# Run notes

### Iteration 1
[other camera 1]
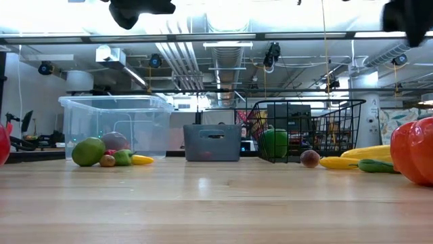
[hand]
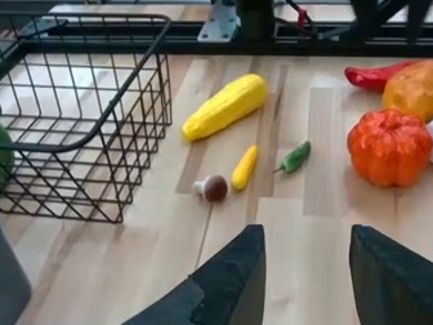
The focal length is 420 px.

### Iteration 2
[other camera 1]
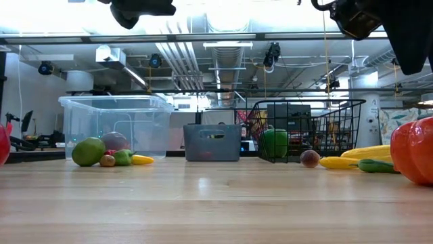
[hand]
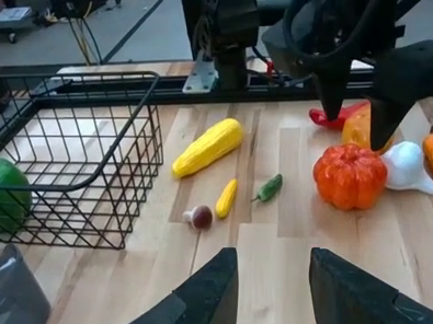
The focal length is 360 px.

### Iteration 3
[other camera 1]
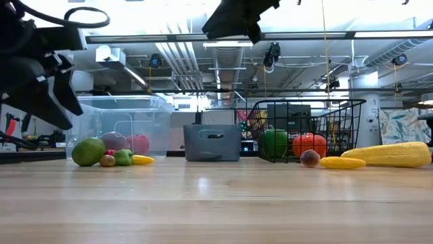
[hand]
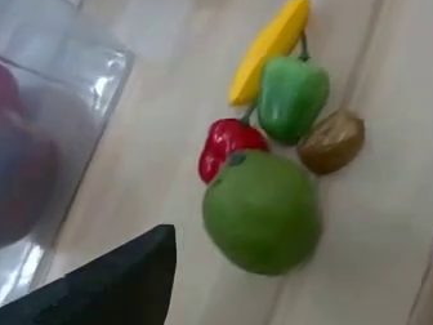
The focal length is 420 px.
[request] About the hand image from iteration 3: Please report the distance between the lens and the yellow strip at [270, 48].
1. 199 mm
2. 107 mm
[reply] 1. 199 mm
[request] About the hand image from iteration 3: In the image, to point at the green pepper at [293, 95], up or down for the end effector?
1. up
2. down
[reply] 1. up
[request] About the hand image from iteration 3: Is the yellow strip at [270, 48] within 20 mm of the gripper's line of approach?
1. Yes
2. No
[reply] 2. No
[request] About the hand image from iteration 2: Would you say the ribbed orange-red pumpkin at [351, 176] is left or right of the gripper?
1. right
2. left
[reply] 1. right
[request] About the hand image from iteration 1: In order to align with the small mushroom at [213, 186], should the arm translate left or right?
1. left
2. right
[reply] 1. left
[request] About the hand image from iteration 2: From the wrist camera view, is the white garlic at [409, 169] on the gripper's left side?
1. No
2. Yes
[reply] 1. No
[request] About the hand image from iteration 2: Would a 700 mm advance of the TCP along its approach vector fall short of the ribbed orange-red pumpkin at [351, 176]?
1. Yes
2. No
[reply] 2. No
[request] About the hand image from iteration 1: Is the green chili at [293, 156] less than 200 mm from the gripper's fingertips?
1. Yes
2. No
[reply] 2. No
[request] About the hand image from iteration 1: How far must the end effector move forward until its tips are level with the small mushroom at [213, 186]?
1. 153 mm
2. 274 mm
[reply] 2. 274 mm
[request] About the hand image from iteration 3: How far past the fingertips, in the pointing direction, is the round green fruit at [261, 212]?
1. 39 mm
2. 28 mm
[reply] 1. 39 mm
